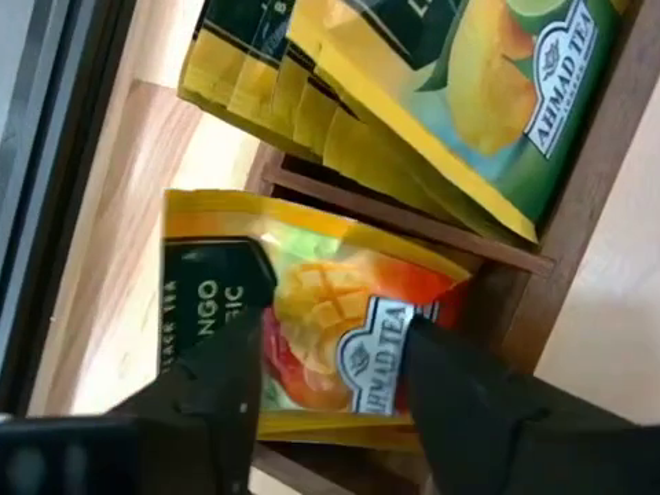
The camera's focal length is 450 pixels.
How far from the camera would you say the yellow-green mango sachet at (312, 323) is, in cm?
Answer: Approximately 9.8 cm.
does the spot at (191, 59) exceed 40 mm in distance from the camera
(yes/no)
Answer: Yes.
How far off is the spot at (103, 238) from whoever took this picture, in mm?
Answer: Approximately 185 mm.
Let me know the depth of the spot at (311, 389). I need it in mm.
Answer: Approximately 101 mm.
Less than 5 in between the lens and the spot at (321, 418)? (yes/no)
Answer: Yes.
